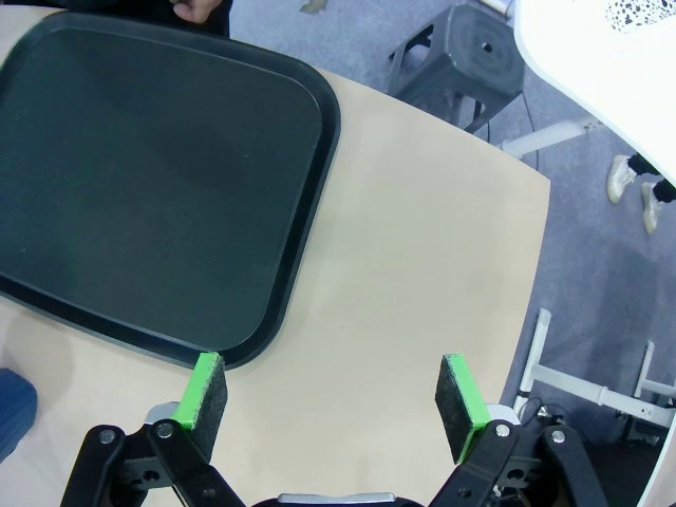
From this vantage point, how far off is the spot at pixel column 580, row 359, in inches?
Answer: 57.1
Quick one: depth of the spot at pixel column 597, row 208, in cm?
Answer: 147.1
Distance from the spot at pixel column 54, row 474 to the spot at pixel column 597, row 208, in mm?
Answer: 1960
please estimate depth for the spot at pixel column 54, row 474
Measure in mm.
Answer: 255
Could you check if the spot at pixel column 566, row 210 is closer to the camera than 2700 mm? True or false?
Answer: true
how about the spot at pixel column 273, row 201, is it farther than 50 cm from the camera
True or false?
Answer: false
